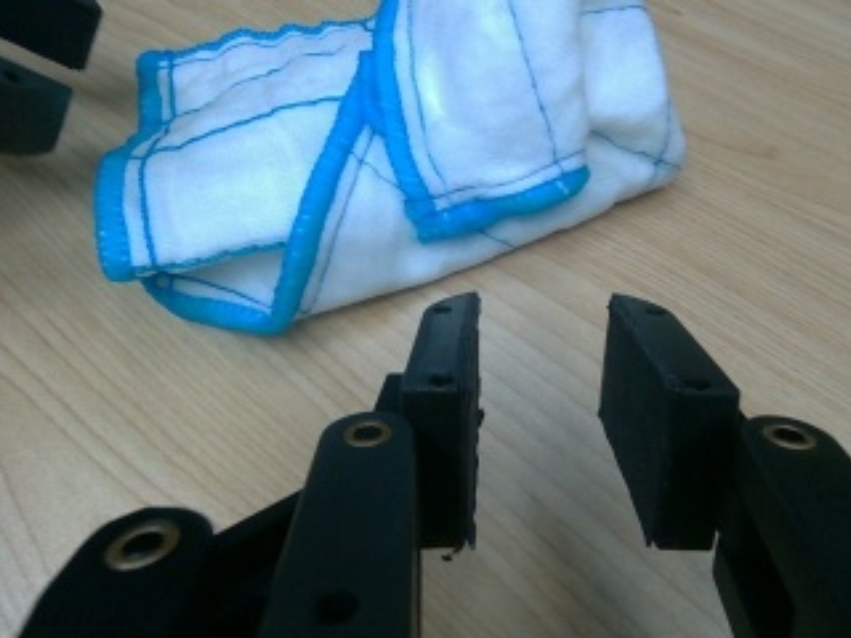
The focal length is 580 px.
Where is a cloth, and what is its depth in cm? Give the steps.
Location: (355, 152)
Opposite edges: (96, 220), (665, 82)
Size in the image = sqrt((665 - 96)**2 + (220 - 82)**2) = 585 px
True size ~ 15.5 cm
Distance from the camera = focal length * true size / size in the image = 580 * 15.5 / 585 = 15.4 cm
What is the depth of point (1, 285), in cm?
16.0
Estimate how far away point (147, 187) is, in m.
0.15
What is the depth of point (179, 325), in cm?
15.6
